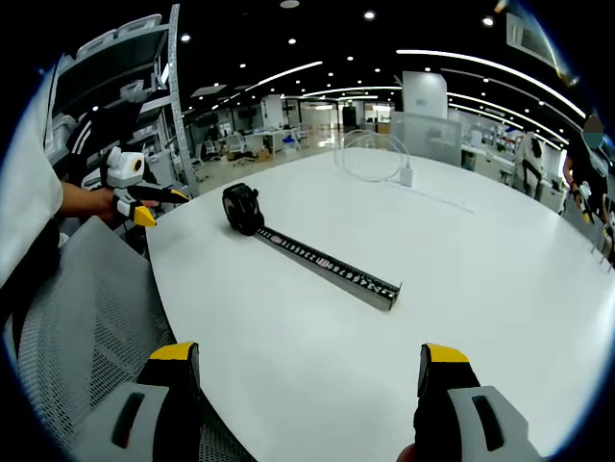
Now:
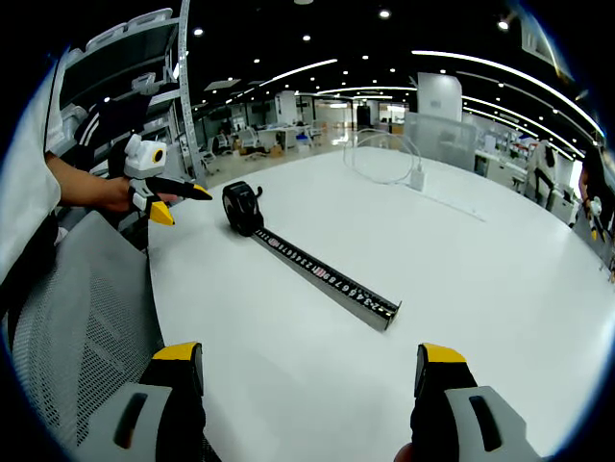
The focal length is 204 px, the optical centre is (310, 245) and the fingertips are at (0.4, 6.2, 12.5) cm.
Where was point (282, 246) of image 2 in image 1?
[284, 242]
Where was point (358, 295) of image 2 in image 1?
[362, 281]
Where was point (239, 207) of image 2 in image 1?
[241, 207]
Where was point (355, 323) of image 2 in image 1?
[358, 307]
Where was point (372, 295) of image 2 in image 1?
[374, 279]
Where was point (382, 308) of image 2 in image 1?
[384, 290]
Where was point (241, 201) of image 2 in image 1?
[243, 202]
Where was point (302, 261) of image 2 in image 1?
[305, 254]
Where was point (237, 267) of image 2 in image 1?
[239, 265]
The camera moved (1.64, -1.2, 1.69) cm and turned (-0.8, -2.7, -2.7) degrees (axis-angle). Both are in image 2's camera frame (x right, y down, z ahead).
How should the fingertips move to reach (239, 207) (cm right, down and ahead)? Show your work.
Same point in image 1: (241, 207)
Lens distortion: small
With the camera's turn undone = (241, 207) rotated by (0.8, 2.7, 2.7) degrees = (253, 202)
Disparity in x = 253 − 239 = 14 px
Pixels from centre = 253 − 310 = -57 px
Depth = (focal length × move right − pixels from centre × move ahead) ÷ disparity = (204 × 1.64 − (-57) × 1.69) ÷ 14 = (334.56 − (-96.33)) ÷ 14 = 430.89 ÷ 14 = 30.8 cm
Right of the camera ≈ -11.2 cm
Down from the camera ≈ -6.0 cm
Offset = (right, down, depth) − fingertips = (-11.2, -6.0, 30.8) − (0.4, 6.2, 12.5) = (-11.6, -12.2, 18.3) cm
Between the fingers? no
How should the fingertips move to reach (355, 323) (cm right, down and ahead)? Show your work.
Same point in image 1: (358, 307)
Lens distortion: too large to triangulate
Estimated depth ≈ 18.8 cm
Right of the camera ≈ 4.4 cm
Down from the camera ≈ 7.8 cm
Offset = (right, down, depth) − fingertips = (4.4, 7.8, 18.8) − (0.4, 6.2, 12.5) = (4.0, 1.6, 6.3) cm
Between the fingers? no
